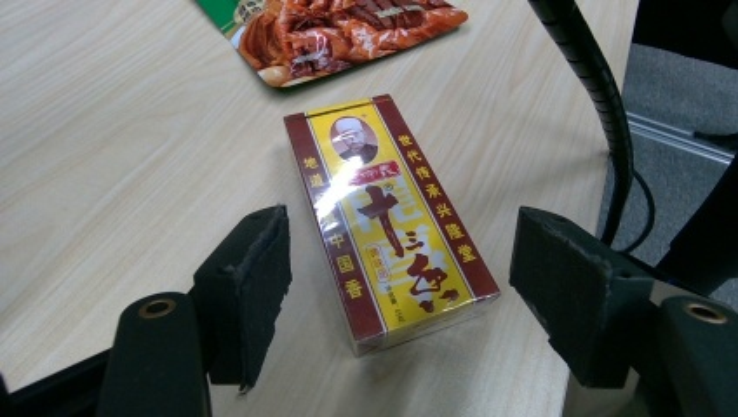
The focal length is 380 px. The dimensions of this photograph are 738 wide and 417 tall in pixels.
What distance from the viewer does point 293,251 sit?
17.8 cm

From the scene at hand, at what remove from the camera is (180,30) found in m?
0.271

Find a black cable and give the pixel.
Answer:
(601,96)

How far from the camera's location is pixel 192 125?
220mm

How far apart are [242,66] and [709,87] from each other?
1603mm

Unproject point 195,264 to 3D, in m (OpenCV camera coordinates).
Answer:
(-0.079, 0.026, 0.172)

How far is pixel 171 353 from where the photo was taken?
0.056 meters

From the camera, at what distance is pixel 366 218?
161mm

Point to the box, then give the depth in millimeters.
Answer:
(392, 226), 158 millimeters

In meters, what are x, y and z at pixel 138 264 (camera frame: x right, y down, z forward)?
(-0.105, 0.026, 0.171)

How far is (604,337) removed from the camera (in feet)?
0.228

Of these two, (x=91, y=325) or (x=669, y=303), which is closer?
(x=669, y=303)

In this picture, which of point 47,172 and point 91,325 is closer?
point 91,325

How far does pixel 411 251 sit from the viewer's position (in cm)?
15.2

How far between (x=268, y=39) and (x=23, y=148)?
0.508 ft

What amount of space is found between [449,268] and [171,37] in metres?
0.254

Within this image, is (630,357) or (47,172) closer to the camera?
(630,357)

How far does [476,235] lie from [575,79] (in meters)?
0.152

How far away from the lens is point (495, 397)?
0.479ft
